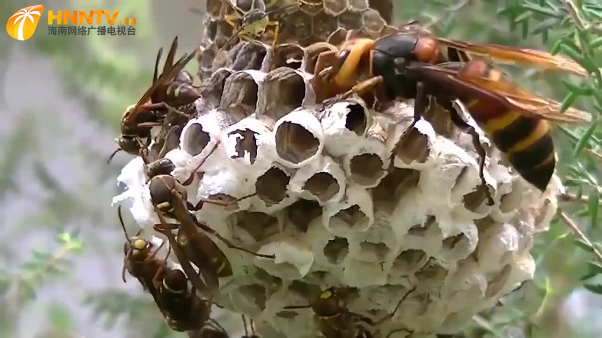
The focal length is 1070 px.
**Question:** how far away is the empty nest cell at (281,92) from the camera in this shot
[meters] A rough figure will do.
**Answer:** About 0.15 m.

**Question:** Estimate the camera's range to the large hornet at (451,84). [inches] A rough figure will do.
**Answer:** About 6 in.

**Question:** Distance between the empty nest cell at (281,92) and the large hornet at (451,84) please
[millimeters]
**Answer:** About 23 mm.

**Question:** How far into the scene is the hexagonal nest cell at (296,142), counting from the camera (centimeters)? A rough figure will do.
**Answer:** About 14 cm.

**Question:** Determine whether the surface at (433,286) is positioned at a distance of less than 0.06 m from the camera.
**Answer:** No.

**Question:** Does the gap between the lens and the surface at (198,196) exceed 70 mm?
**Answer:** Yes.

